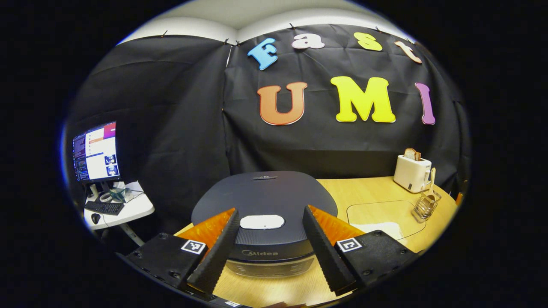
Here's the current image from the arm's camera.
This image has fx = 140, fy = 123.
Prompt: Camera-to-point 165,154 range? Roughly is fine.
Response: Close to 62 cm.

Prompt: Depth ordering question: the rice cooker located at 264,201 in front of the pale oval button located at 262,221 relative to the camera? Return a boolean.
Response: false

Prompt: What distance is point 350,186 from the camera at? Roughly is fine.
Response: It's 56 cm away.

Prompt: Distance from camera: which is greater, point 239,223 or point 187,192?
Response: Probably point 187,192.

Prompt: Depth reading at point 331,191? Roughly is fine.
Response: Roughly 53 cm.

